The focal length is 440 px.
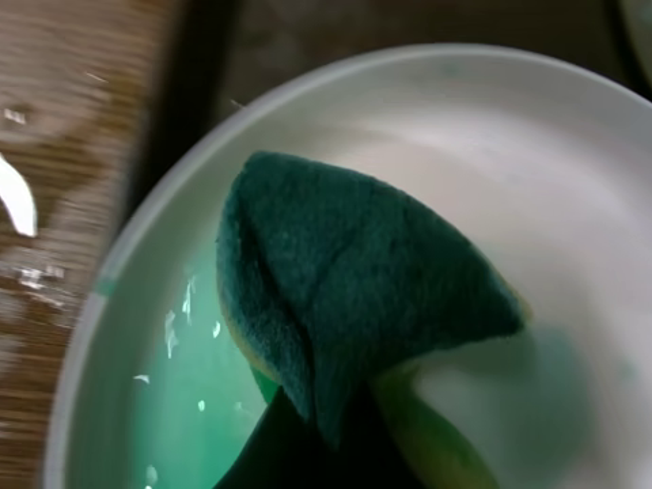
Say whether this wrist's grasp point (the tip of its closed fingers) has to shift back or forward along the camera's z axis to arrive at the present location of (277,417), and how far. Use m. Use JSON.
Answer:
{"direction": "back", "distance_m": 0.021}

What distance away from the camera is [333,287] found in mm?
91

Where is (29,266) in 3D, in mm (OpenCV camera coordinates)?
(-73, 6, 108)

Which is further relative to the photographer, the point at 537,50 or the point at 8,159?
the point at 537,50

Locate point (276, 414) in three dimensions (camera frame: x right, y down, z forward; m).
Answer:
(-0.008, 0.029, 0.075)

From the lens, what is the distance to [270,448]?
6.4 centimetres

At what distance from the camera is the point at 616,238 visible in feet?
0.411

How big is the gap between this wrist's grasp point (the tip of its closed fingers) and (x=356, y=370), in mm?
15

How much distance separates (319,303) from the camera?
3.53 inches

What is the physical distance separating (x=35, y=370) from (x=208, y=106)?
7.9 centimetres

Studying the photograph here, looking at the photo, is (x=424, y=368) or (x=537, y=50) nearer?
(x=424, y=368)

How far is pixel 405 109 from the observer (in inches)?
4.48

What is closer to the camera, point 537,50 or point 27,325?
point 27,325

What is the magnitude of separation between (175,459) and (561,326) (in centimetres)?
10.7

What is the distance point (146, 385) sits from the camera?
0.105 meters

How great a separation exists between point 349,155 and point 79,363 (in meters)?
0.082

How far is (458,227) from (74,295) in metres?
0.101

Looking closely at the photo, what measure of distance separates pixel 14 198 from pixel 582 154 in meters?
0.150

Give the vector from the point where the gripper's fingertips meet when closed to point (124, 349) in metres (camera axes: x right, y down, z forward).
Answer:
(-0.047, -0.009, 0.008)

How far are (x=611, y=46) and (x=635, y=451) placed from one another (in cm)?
12.3

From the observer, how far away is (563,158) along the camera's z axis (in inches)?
4.80

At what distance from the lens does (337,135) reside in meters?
0.114

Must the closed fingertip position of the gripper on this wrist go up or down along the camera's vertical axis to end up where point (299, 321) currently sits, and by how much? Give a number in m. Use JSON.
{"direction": "up", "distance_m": 0.019}

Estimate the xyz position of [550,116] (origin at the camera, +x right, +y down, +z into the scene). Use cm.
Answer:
(6.0, -3.4, 11.7)

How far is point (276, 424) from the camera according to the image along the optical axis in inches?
2.82
